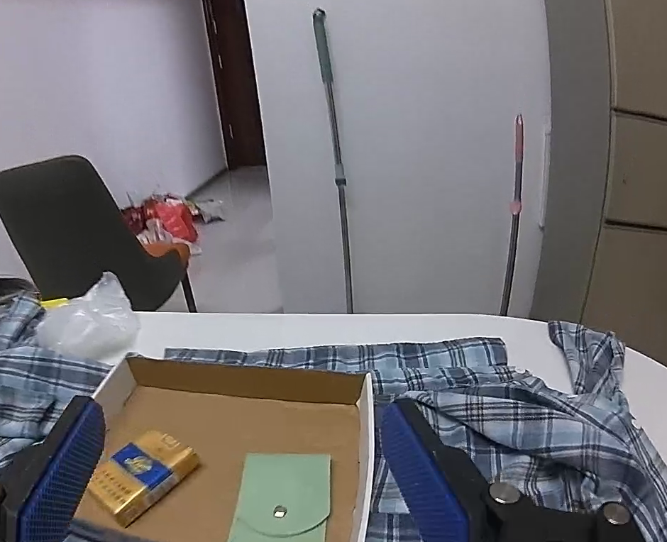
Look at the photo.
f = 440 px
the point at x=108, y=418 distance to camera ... 35 centimetres
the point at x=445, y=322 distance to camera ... 52 centimetres
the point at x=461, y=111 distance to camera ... 127 centimetres
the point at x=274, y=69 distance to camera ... 129 centimetres
